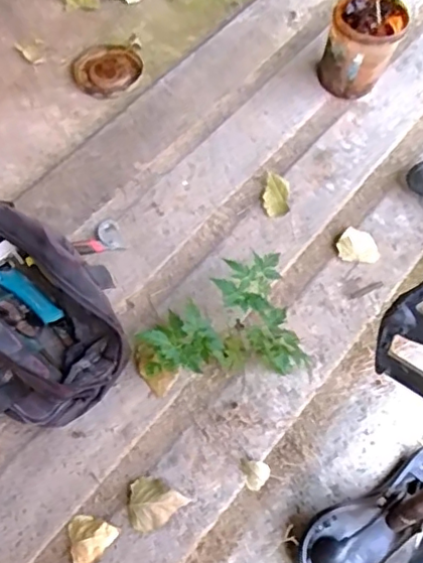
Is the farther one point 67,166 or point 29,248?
point 67,166

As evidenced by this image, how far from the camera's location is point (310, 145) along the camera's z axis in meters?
1.094

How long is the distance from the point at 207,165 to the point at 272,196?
4.93 inches

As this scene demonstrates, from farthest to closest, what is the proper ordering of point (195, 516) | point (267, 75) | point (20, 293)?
point (267, 75), point (20, 293), point (195, 516)

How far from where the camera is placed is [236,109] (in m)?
1.127

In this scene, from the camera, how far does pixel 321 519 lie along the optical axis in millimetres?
727

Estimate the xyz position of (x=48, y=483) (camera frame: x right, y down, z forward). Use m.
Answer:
(-0.217, 0.270, 0.738)

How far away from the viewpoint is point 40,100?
1112 millimetres

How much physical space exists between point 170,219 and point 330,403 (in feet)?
1.275

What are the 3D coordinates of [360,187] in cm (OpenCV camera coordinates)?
(24.7, -15.0, 106.6)

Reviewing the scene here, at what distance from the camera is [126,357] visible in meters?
0.820

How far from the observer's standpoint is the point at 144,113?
108.8 centimetres

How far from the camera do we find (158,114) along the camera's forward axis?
109.2cm

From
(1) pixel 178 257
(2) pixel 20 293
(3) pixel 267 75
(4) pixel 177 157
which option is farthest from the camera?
(3) pixel 267 75

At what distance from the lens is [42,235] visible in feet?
2.553

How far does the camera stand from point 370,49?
3.527 ft

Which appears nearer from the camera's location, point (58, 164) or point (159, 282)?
point (159, 282)

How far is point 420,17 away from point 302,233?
57.7 centimetres

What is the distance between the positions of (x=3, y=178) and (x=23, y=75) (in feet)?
0.797

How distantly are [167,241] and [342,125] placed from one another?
399 millimetres

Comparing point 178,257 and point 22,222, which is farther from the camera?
point 178,257

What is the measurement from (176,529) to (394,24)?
879mm

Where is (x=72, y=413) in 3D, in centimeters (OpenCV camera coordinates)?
(-18.8, 17.8, 76.1)
